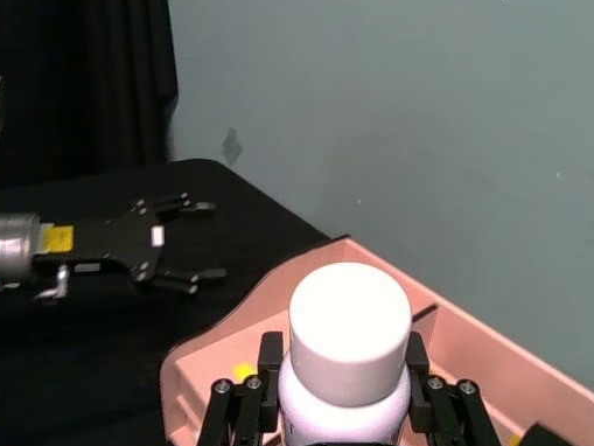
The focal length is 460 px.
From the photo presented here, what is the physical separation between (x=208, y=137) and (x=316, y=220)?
346mm

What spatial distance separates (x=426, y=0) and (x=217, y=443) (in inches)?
19.13

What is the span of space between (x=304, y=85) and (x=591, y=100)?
0.391 metres

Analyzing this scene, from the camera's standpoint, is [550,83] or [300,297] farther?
[550,83]

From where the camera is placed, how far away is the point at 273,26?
0.686m

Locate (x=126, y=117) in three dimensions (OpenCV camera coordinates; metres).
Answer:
(-0.354, -0.221, 0.964)

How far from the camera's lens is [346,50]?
58.3 centimetres

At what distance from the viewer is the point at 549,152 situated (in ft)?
1.359

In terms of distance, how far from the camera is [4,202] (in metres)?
0.714

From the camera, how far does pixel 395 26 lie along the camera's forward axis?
51.3 centimetres

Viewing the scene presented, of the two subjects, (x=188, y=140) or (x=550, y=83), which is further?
(x=188, y=140)

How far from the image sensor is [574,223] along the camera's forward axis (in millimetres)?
412

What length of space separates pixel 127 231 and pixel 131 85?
64.9 cm

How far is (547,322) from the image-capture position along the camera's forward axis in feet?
1.507

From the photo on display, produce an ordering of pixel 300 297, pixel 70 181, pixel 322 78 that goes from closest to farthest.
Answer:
pixel 300 297 < pixel 322 78 < pixel 70 181

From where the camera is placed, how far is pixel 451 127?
0.490 meters

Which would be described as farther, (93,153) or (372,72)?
(93,153)

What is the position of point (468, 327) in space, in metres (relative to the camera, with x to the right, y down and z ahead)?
(0.129, 0.078, 0.341)

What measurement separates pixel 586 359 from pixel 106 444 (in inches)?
17.33

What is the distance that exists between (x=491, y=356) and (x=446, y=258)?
22.1cm

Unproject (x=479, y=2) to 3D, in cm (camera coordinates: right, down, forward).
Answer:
(17.8, -21.5, 42.9)

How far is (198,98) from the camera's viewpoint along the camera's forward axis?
36.64 inches

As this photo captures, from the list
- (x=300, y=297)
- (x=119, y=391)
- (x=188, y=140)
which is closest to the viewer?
(x=300, y=297)
